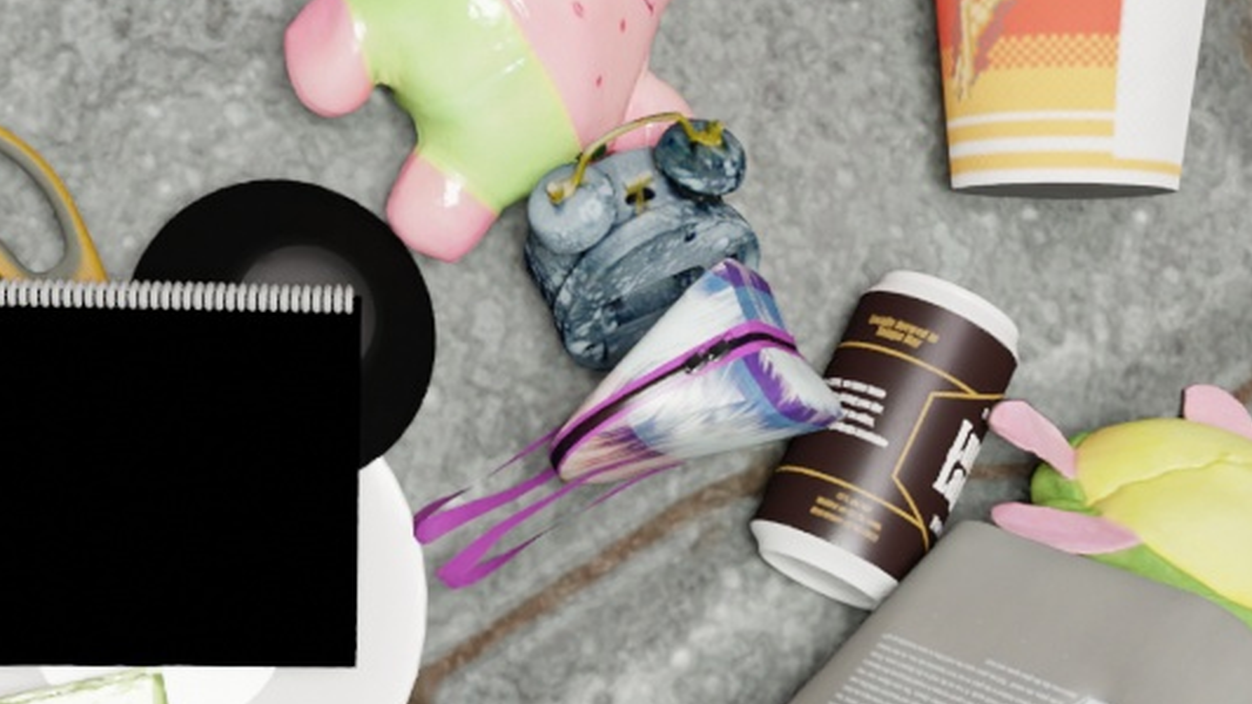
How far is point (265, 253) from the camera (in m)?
0.797
